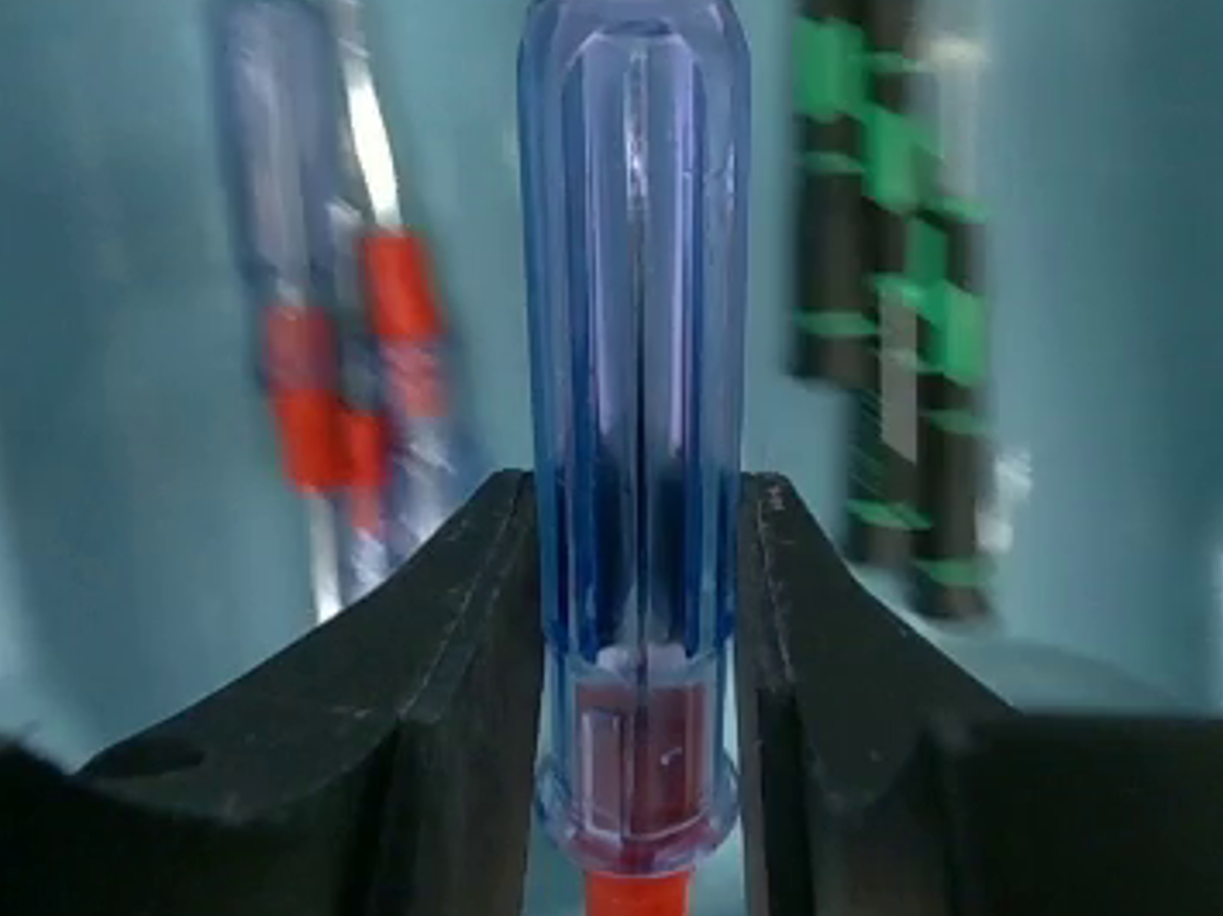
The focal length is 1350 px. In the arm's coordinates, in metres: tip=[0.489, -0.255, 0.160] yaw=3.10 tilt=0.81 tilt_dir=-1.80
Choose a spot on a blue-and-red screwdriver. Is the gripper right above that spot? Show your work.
Blue-and-red screwdriver: pixel (632, 84)
Going straight down, the gripper lands at: (638, 500)
Offset right in the picture ≈ -0.005 m
Offset up in the picture ≈ 0.042 m
Picture right, in the arm's axes = (cos(yaw), sin(yaw)) = (cos(3.10), sin(3.10)) = (-0.999, 0.042)
Picture up, in the arm's axes = (-sin(yaw), cos(yaw)) = (-0.042, -0.999)
Move = offset right × picture right + offset up × picture up = -0.005 × (-0.999, 0.042) + 0.042 × (-0.042, -0.999) = (0.003, -0.042) m
New position = tip + move = (0.489, -0.255) + (0.003, -0.042) = (0.492, -0.297) m
Length of the move = √(0.003² + (-0.042)²) = 0.042 m
Lined up (within 0.02 m)? 0.042 ≥ 0.02, so no
